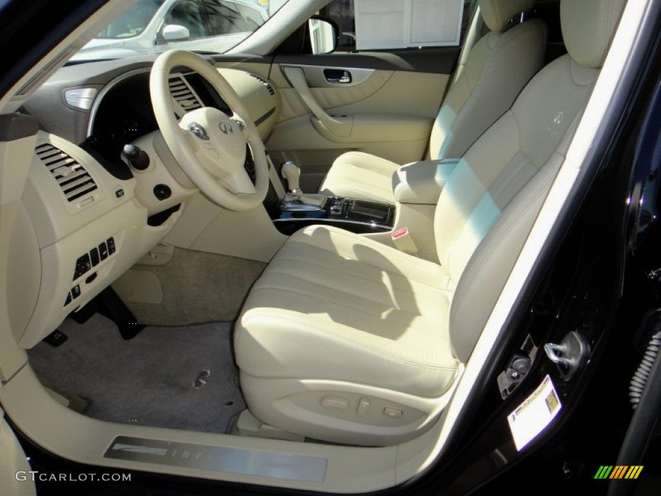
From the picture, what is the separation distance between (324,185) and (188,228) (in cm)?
58

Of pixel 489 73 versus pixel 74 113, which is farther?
pixel 489 73

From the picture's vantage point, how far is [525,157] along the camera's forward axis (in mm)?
1185

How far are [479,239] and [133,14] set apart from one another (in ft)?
5.14

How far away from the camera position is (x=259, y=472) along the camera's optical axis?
105 centimetres

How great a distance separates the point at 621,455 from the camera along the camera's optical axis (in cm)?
78

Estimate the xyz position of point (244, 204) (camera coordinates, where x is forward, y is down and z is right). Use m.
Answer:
(1.29, -0.11, -0.22)

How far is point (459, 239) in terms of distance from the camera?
4.26 ft

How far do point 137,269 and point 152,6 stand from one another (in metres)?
1.10

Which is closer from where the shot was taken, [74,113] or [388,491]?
[388,491]

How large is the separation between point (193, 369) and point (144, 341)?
24 cm

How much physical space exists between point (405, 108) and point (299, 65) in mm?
578

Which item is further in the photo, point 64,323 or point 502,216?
point 64,323

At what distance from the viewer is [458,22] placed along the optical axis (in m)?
2.28

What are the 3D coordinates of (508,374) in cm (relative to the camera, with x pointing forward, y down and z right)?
(90, 22, 31)

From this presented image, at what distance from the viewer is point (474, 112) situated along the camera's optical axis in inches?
73.7

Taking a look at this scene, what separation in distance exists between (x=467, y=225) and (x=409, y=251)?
0.41 metres

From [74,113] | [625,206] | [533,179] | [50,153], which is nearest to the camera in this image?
[625,206]

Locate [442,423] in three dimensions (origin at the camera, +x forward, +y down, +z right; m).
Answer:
(1.01, 0.35, 0.22)

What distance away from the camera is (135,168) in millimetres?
1281

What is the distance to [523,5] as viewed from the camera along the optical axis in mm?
1771

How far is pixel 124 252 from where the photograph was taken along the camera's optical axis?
1.30 m

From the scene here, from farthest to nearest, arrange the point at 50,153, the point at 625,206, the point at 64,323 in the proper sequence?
1. the point at 64,323
2. the point at 50,153
3. the point at 625,206
